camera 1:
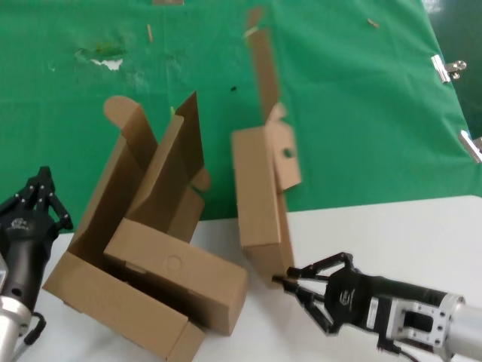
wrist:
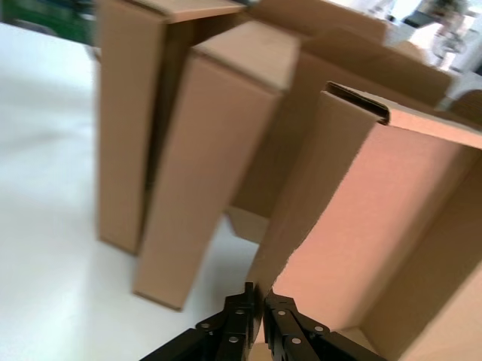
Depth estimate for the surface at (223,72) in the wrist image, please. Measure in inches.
about 5.9 in

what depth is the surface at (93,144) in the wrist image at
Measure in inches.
about 16.7 in

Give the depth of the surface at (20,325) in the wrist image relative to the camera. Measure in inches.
about 9.2 in

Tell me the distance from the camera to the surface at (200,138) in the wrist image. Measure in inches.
about 6.8 in

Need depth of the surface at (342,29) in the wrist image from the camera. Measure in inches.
about 10.5 in

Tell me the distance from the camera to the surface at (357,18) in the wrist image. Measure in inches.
about 11.5 in

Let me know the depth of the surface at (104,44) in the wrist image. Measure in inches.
about 7.6 in

